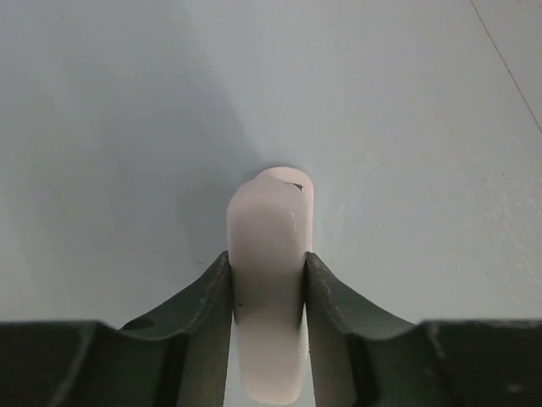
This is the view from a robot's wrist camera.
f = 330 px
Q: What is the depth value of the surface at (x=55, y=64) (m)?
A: approx. 0.162 meters
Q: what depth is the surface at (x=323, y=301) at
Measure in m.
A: approx. 0.101 meters
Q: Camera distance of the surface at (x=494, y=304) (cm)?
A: approx. 14.5 centimeters
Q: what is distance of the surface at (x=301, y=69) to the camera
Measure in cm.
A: approx. 14.0 centimeters
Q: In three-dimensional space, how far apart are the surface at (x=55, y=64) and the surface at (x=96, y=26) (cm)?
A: approx. 2.9 centimeters
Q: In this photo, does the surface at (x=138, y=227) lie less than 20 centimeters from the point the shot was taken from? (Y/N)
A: Y
